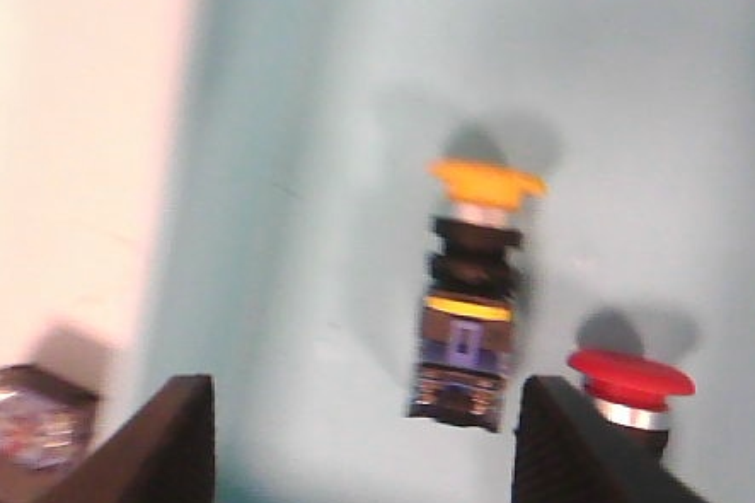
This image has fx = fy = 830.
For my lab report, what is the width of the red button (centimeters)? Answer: 1.4
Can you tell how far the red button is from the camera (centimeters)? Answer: 24.1
